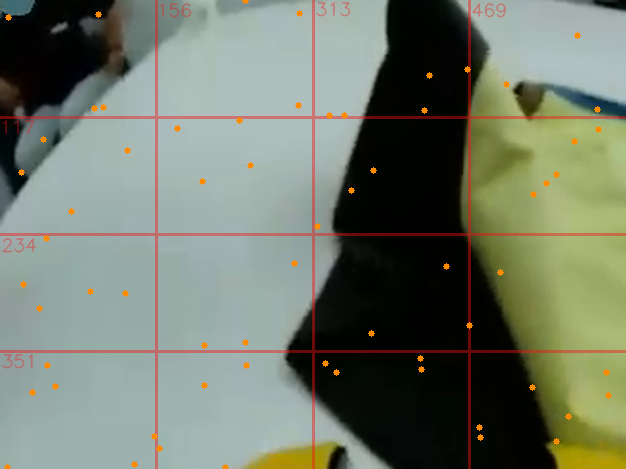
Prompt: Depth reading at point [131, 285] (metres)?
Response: 0.214

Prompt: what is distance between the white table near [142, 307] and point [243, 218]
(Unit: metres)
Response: 0.076

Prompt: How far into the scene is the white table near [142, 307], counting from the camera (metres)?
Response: 0.200

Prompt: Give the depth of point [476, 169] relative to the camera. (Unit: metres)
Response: 0.145

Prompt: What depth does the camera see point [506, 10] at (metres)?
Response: 0.641

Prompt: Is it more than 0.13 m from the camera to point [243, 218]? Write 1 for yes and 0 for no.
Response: 1

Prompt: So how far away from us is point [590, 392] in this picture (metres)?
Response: 0.112

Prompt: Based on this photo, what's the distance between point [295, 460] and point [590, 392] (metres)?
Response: 0.103

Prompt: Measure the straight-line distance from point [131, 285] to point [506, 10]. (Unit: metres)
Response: 0.764

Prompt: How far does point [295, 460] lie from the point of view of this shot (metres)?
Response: 0.099

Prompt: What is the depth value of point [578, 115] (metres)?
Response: 0.261

